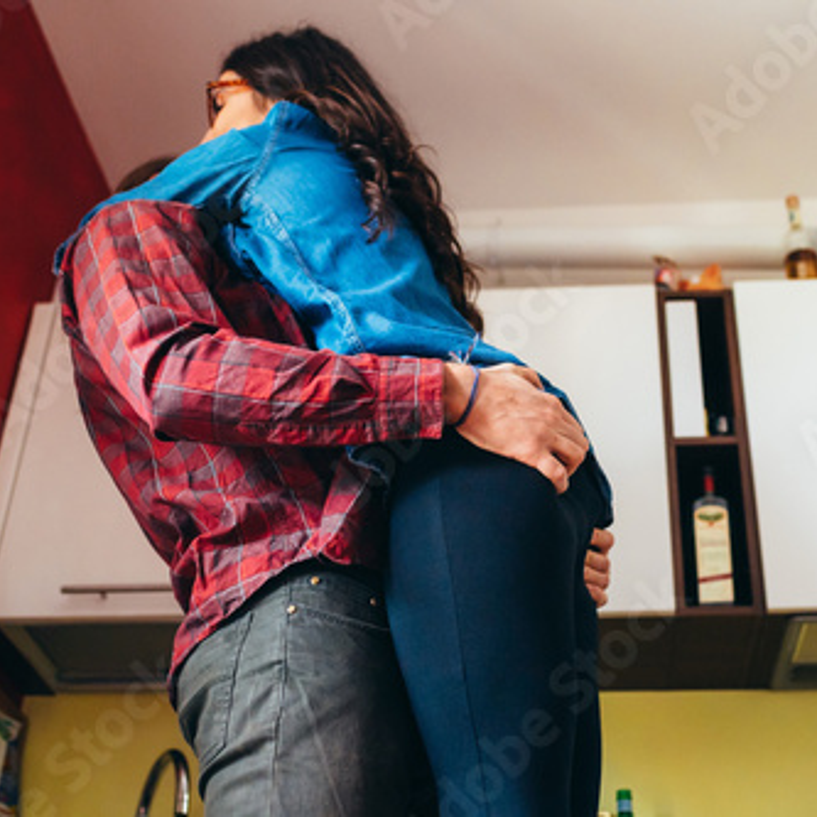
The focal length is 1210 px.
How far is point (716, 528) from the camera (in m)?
2.03
